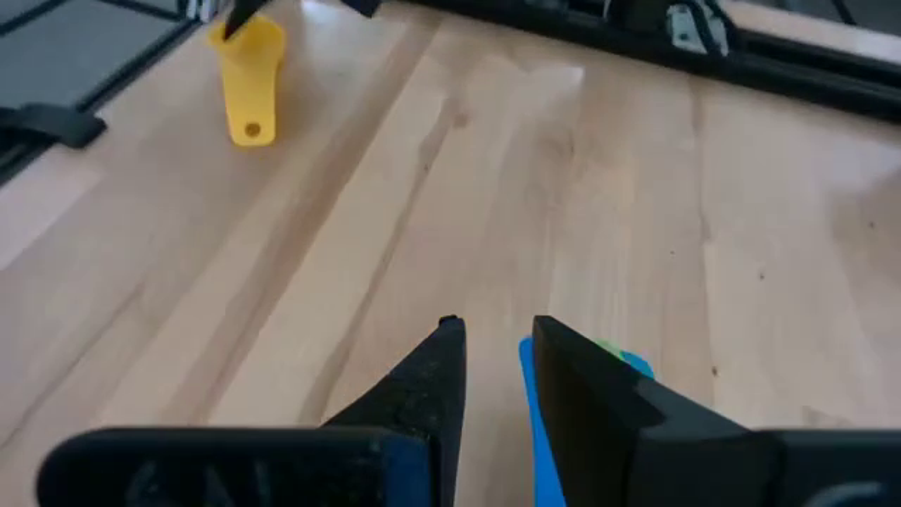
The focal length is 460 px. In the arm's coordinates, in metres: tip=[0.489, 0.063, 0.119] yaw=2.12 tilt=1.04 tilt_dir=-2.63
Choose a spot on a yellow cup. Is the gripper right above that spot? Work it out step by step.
Yellow cup: at (249, 82)
Spot straight below the gripper: (456, 466)
Gap right in the image ≈ -0.146 m
Gap up in the image ≈ 0.235 m
Image right, in the arm's axes = (cos(yaw), sin(yaw)) = (cos(2.12), sin(2.12)) = (-0.522, 0.853)
Image up, in the arm's axes = (-sin(yaw), cos(yaw)) = (-0.853, -0.522)
Move = gap right · image right + gap up · image up = -0.146 · (-0.522, 0.853) + 0.235 · (-0.853, -0.522) = (-0.124, -0.247) m
Goal = tip + move = (0.489, 0.063) + (-0.124, -0.247) = (0.365, -0.184) m
Distance to move = √((-0.124)² + (-0.247)²) = 0.276 m
Lined up (within 0.02 m)? 0.276 ≥ 0.02, so no
